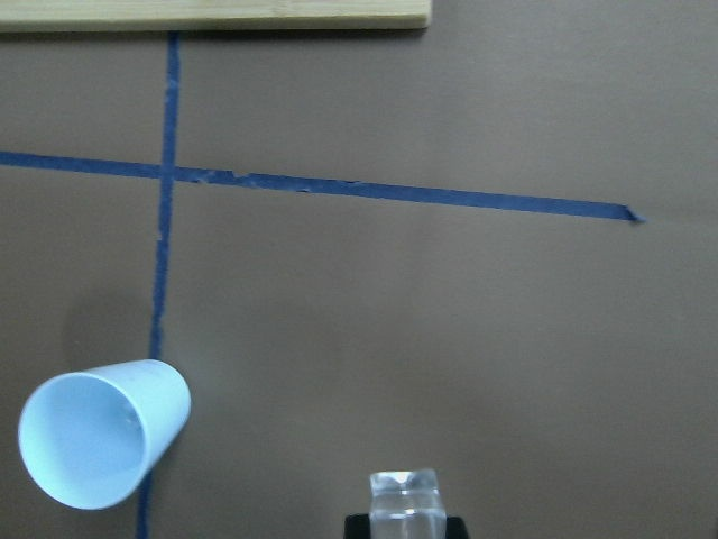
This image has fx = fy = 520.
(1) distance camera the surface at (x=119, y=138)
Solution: 14.4 inches
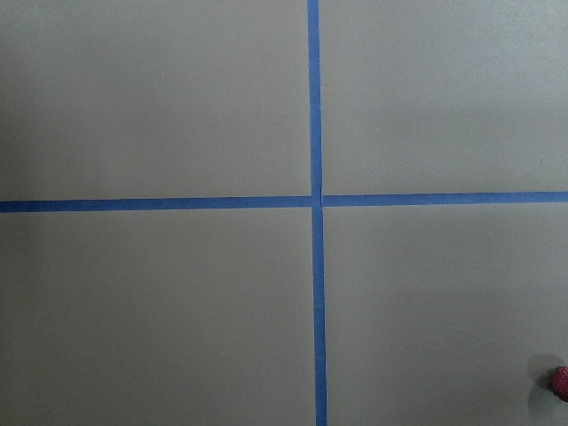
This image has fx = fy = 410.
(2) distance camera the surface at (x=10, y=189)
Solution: 14.2 inches
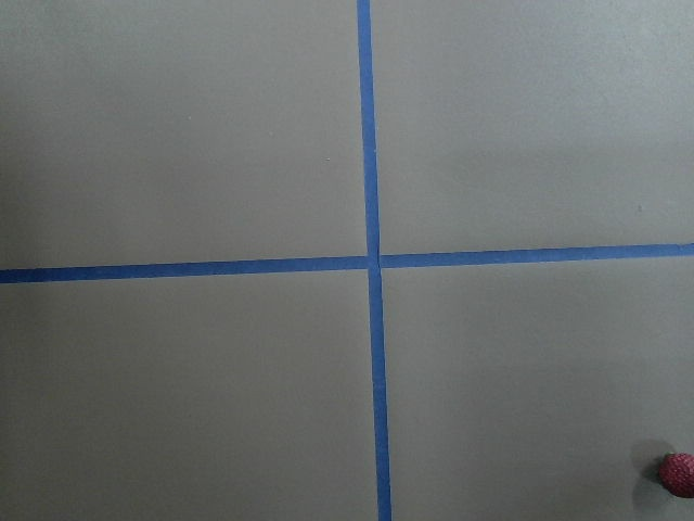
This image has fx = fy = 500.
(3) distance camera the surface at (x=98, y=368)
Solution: 14.7 inches
